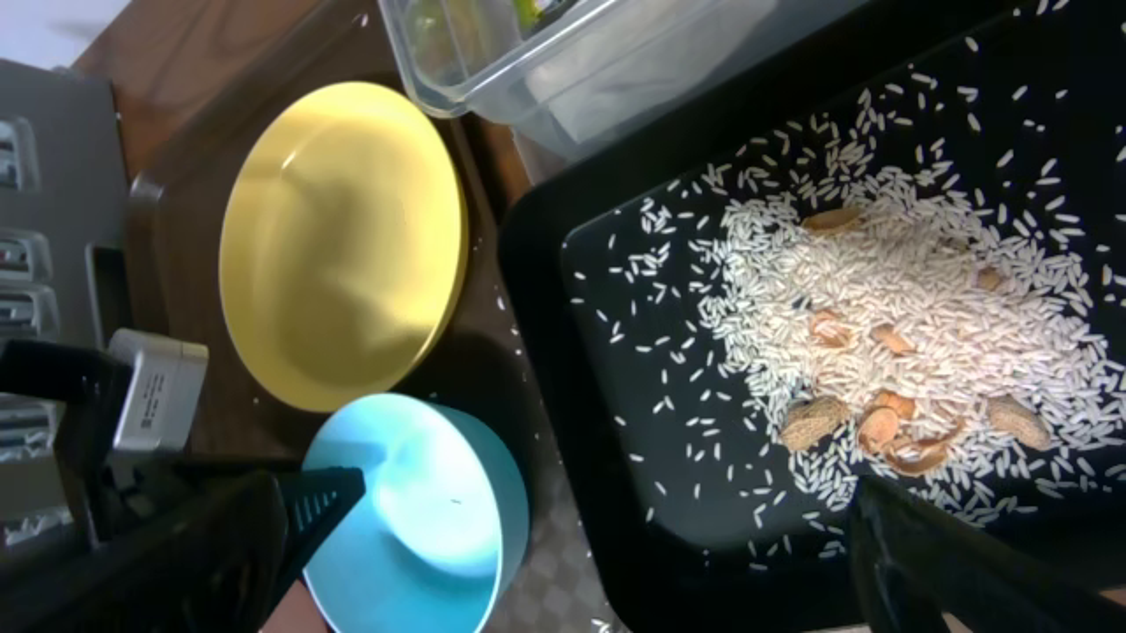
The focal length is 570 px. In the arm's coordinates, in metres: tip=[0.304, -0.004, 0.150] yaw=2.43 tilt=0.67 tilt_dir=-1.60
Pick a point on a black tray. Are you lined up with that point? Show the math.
Black tray: at (681, 588)
Going straight down, the gripper lands at: (729, 427)
Error right in the image ≈ -0.020 m
Error up in the image ≈ -0.069 m
Image right, in the arm's axes = (cos(yaw), sin(yaw)) = (cos(2.43), sin(2.43)) = (-0.757, 0.653)
Image up, in the arm's axes = (-sin(yaw), cos(yaw)) = (-0.653, -0.757)
Move = error right × image right + error up × image up = -0.020 × (-0.757, 0.653) + (-0.069) × (-0.653, -0.757) = (0.060, 0.039) m
New position = tip + move = (0.304, -0.004) + (0.060, 0.039) = (0.364, 0.035) m
Distance to move = √(0.060² + 0.039²) = 0.072 m
Lined up (within 0.02 m)? 0.072 ≥ 0.02, so no
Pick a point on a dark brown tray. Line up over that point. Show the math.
Dark brown tray: at (475, 375)
Going straight down, the gripper lands at: (729, 427)
Error right in the image ≈ -0.126 m
Error up in the image ≈ 0.019 m
Image right, in the arm's axes = (cos(yaw), sin(yaw)) = (cos(2.43), sin(2.43)) = (-0.757, 0.653)
Image up, in the arm's axes = (-sin(yaw), cos(yaw)) = (-0.653, -0.757)
Move = error right × image right + error up × image up = -0.126 × (-0.757, 0.653) + 0.019 × (-0.653, -0.757) = (0.083, -0.097) m
New position = tip + move = (0.304, -0.004) + (0.083, -0.097) = (0.387, -0.101) m
Distance to move = √(0.083² + (-0.097)²) = 0.128 m
Lined up before the move (within 0.02 m)? 0.128 ≥ 0.02, so no
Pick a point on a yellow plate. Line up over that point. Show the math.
Yellow plate: at (342, 248)
Going straight down, the gripper lands at: (729, 427)
Error right in the image ≈ -0.217 m
Error up in the image ≈ 0.089 m
Image right, in the arm's axes = (cos(yaw), sin(yaw)) = (cos(2.43), sin(2.43)) = (-0.757, 0.653)
Image up, in the arm's axes = (-sin(yaw), cos(yaw)) = (-0.653, -0.757)
Move = error right × image right + error up × image up = -0.217 × (-0.757, 0.653) + 0.089 × (-0.653, -0.757) = (0.106, -0.209) m
New position = tip + move = (0.304, -0.004) + (0.106, -0.209) = (0.410, -0.213) m
Distance to move = √(0.106² + (-0.209)²) = 0.234 m
Lined up before the move (within 0.02 m)? 0.234 ≥ 0.02, so no
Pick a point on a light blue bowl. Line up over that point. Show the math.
Light blue bowl: at (412, 568)
Going straight down, the gripper lands at: (729, 427)
Error right in the image ≈ -0.156 m
Error up in the image ≈ -0.081 m
Image right, in the arm's axes = (cos(yaw), sin(yaw)) = (cos(2.43), sin(2.43)) = (-0.757, 0.653)
Image up, in the arm's axes = (-sin(yaw), cos(yaw)) = (-0.653, -0.757)
Move = error right × image right + error up × image up = -0.156 × (-0.757, 0.653) + (-0.081) × (-0.653, -0.757) = (0.171, -0.041) m
New position = tip + move = (0.304, -0.004) + (0.171, -0.041) = (0.475, -0.045) m
Distance to move = √(0.171² + (-0.041)²) = 0.176 m
Lined up before the move (within 0.02 m)? 0.176 ≥ 0.02, so no
